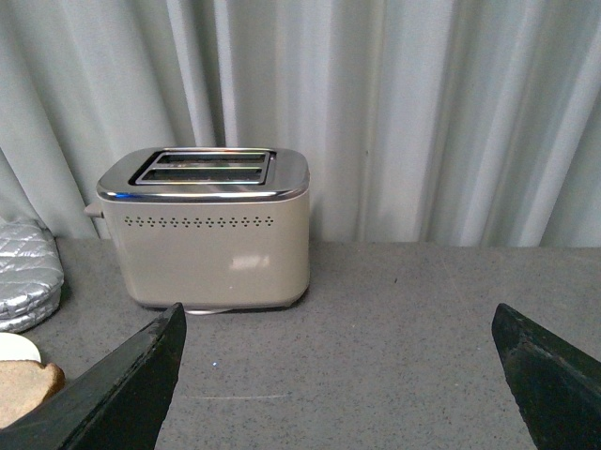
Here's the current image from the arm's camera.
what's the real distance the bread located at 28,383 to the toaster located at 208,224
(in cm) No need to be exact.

about 24 centimeters

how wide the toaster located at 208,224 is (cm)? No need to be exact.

about 24 centimeters

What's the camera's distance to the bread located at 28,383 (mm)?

about 377 millimeters

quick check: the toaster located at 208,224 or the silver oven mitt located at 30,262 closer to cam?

the toaster

